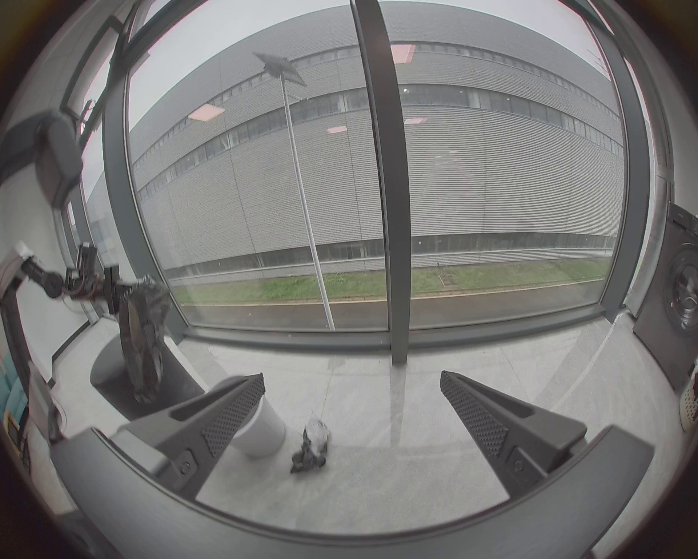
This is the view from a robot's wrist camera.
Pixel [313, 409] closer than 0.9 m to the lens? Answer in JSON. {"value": true}
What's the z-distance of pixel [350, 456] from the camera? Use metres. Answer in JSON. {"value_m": 0.466}
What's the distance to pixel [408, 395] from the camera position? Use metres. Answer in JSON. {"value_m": 0.626}
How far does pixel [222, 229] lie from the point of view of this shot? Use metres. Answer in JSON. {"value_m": 0.771}
